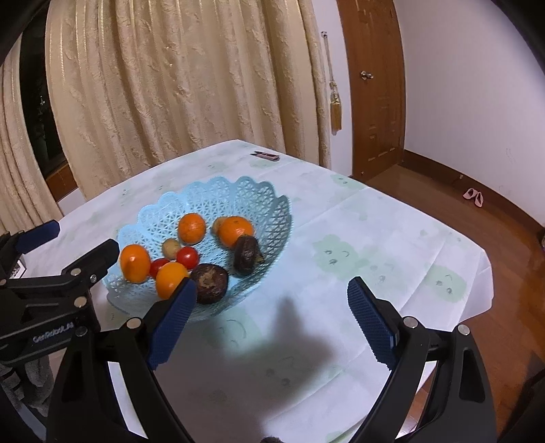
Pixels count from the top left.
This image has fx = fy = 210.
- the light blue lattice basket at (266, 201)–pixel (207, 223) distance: 4 in
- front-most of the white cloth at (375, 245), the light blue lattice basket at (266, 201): the white cloth
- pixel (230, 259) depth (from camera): 9 in
